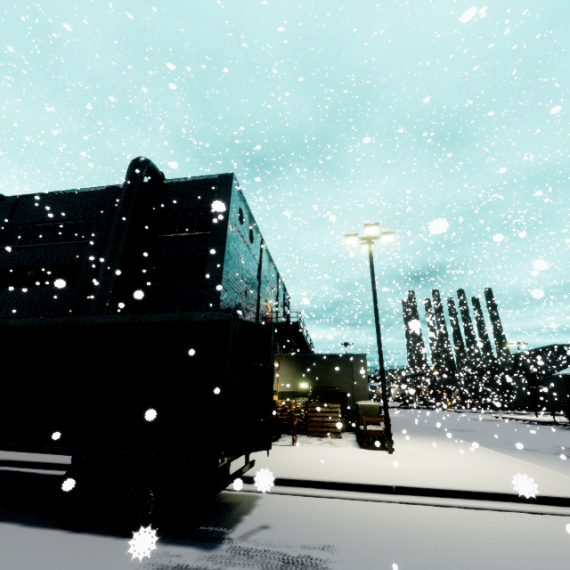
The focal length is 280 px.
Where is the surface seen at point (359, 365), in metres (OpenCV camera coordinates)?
(5.24, 5.67, 20.06)

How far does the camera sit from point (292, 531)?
5223mm

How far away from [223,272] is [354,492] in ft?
37.5

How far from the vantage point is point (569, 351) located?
926cm

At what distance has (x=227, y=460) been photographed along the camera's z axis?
17.5 ft

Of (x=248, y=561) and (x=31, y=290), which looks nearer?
(x=248, y=561)

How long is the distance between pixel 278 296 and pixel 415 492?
2511 centimetres

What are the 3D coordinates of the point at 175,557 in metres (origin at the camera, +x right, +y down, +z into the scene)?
(-1.66, 4.12, 4.30)

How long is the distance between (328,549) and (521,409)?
81.6 meters

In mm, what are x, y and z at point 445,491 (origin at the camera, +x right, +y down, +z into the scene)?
(3940, 5053, 6984)

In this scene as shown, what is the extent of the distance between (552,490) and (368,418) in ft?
20.1

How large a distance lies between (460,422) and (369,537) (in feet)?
106

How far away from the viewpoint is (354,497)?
22.6ft

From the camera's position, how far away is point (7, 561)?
413 centimetres

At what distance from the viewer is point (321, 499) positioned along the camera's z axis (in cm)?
690

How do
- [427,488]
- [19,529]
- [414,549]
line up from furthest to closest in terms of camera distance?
[427,488]
[19,529]
[414,549]

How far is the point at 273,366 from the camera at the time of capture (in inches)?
252

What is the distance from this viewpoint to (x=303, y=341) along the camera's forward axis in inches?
1264

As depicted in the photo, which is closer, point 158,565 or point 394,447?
point 158,565

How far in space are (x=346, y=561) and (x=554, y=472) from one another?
8659mm

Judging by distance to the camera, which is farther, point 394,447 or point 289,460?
point 394,447

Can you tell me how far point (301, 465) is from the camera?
9055mm

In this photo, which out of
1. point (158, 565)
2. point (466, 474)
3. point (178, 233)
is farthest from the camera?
point (178, 233)
